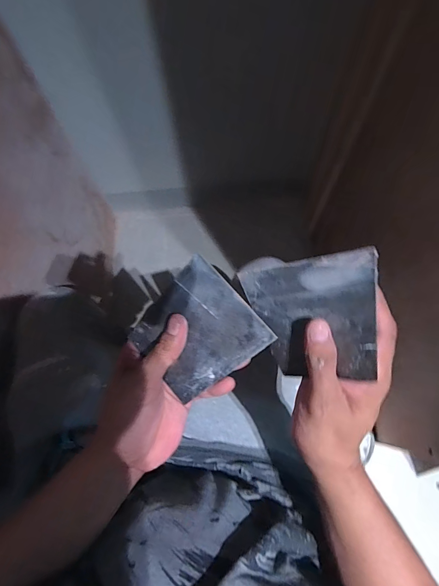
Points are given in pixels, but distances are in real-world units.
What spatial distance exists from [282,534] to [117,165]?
83.7 centimetres

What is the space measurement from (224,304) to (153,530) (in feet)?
0.71

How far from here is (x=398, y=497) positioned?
2.872 feet

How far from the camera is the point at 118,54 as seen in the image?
26.12 inches

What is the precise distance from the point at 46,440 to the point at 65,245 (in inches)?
17.17

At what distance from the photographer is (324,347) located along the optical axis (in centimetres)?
24.7

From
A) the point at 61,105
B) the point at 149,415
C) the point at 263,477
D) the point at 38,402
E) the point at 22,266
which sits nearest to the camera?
the point at 149,415

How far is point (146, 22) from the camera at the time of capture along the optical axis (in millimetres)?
646

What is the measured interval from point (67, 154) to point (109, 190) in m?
0.16

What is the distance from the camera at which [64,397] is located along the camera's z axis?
1.436 feet

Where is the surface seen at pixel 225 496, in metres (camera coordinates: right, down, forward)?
(0.006, 0.212, 0.343)

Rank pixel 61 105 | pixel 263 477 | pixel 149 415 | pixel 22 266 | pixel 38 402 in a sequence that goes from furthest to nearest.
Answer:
1. pixel 61 105
2. pixel 22 266
3. pixel 38 402
4. pixel 263 477
5. pixel 149 415

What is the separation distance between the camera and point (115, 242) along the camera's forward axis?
1.06m

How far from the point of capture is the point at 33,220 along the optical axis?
613mm

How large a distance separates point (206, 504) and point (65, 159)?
74.3 cm

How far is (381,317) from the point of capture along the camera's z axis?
232 millimetres

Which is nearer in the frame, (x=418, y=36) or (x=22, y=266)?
(x=418, y=36)

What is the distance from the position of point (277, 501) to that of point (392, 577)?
0.13 metres

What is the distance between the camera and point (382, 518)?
26.8 centimetres

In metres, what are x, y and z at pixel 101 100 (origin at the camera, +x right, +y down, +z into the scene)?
(-0.256, -0.416, 0.711)

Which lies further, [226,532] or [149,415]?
[226,532]

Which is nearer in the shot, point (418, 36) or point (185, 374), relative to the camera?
point (185, 374)

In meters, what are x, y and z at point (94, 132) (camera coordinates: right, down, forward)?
(-0.288, -0.369, 0.758)
